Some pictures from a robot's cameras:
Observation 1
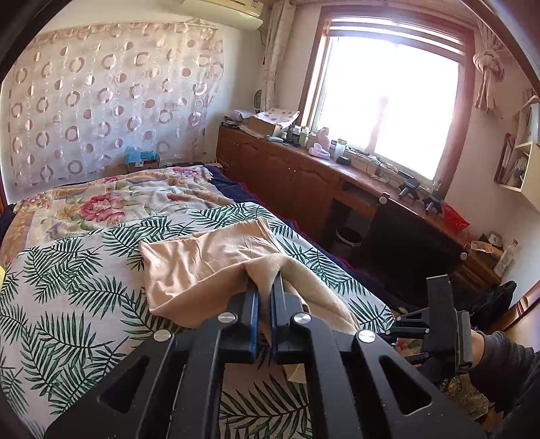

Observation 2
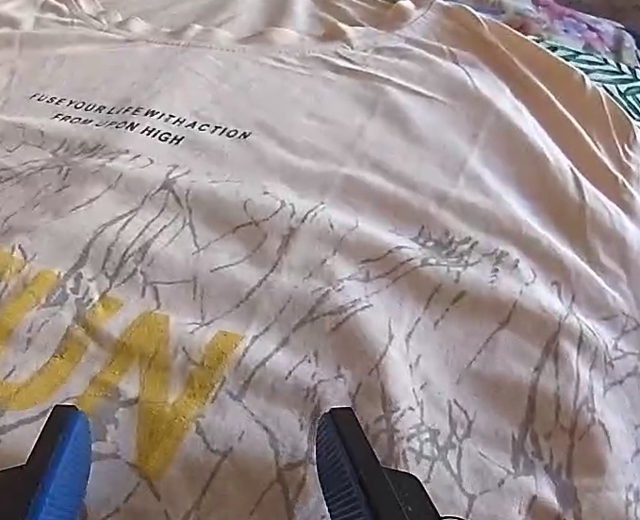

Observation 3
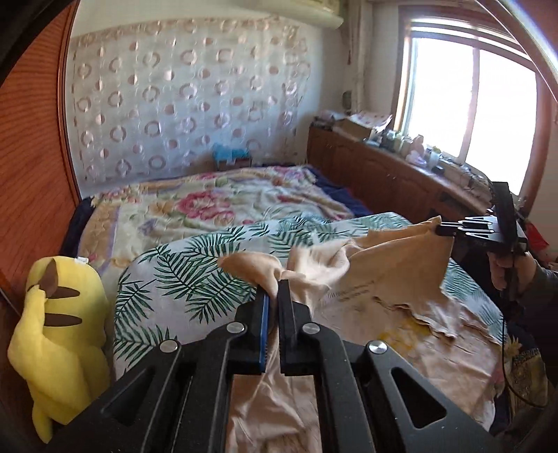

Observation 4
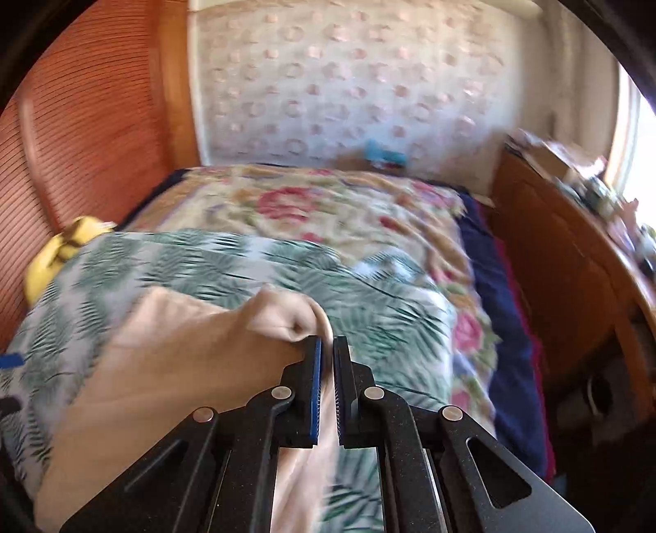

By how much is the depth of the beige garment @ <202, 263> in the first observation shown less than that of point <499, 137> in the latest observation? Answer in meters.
1.04
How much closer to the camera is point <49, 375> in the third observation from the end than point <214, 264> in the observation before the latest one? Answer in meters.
0.21
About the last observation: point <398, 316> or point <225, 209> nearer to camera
point <398, 316>
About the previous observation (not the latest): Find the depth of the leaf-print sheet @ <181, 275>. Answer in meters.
0.32
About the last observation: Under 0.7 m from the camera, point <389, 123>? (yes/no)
no
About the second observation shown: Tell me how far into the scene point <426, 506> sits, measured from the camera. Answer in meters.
0.08
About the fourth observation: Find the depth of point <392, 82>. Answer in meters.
1.33
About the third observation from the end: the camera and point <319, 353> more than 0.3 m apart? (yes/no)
no
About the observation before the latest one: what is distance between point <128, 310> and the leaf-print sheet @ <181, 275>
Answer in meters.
0.11
